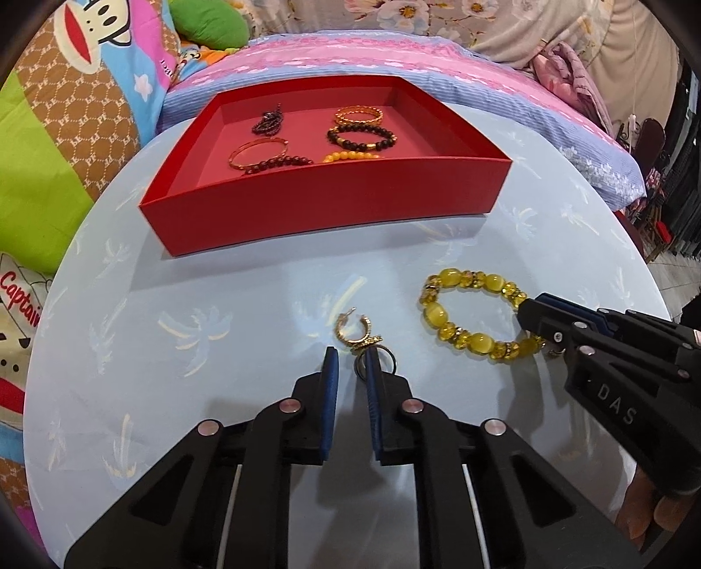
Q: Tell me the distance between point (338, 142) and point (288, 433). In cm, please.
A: 24.6 centimetres
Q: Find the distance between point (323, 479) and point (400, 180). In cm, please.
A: 16.1 centimetres
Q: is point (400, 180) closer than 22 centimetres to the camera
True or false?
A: true
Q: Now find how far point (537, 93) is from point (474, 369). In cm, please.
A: 90.2 centimetres
